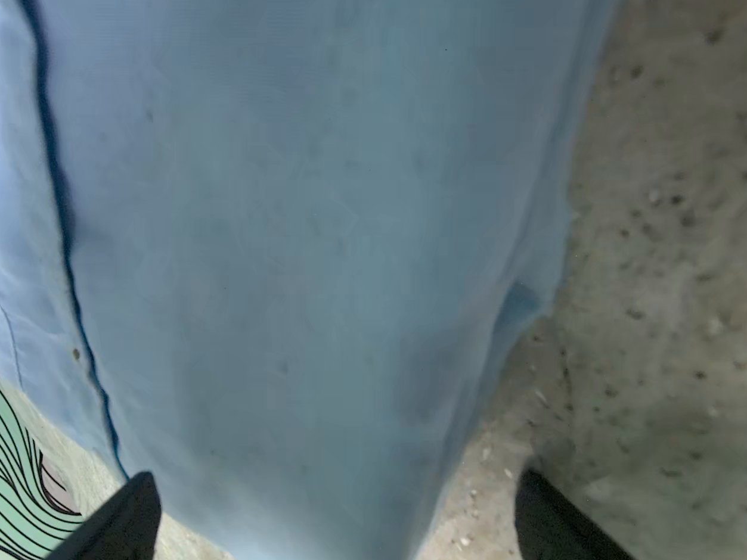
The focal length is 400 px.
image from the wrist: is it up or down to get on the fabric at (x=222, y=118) Up
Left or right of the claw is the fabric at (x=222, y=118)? Left
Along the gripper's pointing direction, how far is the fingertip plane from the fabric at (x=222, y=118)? 0.6 inches
